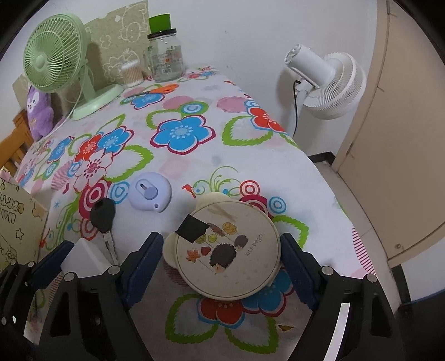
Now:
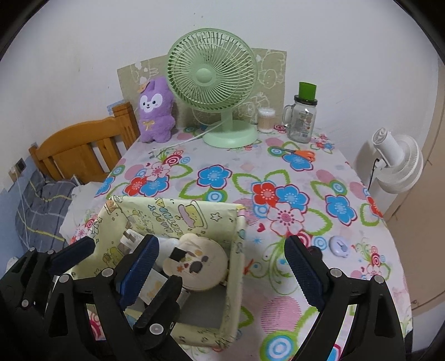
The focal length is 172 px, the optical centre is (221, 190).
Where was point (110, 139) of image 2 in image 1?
[20, 149]
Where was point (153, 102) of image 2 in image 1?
[33, 101]
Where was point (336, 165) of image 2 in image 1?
[205, 87]
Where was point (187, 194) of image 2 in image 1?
[37, 176]
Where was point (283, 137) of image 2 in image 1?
[149, 83]
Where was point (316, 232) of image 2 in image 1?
[120, 176]
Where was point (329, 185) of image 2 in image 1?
[176, 109]
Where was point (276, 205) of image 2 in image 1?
[90, 156]
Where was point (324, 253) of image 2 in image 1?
[118, 209]
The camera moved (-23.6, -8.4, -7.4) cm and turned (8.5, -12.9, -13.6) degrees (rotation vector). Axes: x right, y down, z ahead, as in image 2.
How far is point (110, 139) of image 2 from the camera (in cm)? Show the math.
Match in image 1: (20, 149)
Lens distortion: too large to triangulate
Depth by eye ≈ 60.2 cm
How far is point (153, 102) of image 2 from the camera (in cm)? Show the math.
Match in image 1: (33, 101)
Lens distortion: too large to triangulate
Depth by eye ≈ 46.1 cm
